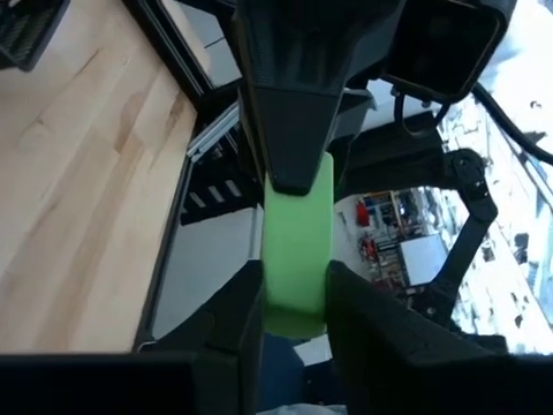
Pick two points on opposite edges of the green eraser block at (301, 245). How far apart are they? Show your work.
Physical size ≈ 2.0 cm
Opposite edges: (261, 244), (332, 246)
Size in the image = √((332 - 261)² + (246 - 244)²) = 71 px
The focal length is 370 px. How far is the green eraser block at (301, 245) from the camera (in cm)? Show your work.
Depth = focal length × physical size / size in the image = 370 × 2.0 / 71 = 10.4 cm
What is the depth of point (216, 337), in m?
0.064
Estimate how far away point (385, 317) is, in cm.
7.1
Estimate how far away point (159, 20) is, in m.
0.549
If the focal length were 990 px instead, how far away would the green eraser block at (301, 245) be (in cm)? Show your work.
Depth = focal length × physical size / size in the image = 990 × 2.0 / 71 = 27.9 cm
